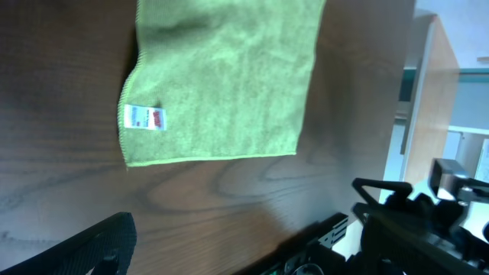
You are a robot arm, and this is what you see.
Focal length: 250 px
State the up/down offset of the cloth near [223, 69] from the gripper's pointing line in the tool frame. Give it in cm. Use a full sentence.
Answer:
Seen from the wrist camera, the cloth sits off the gripper axis vertically, at 1.6 centimetres up.
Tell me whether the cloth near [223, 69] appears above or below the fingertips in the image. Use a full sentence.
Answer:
The cloth near [223, 69] appears above the fingertips in the image.
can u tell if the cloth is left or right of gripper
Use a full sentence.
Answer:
The cloth is positioned to the gripper's left.
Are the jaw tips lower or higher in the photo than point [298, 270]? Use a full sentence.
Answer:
The jaw tips are higher in the photo.
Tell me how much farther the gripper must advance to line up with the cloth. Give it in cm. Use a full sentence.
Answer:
The remaining forward travel before the fingers are even with the cloth is 23.1 centimetres.
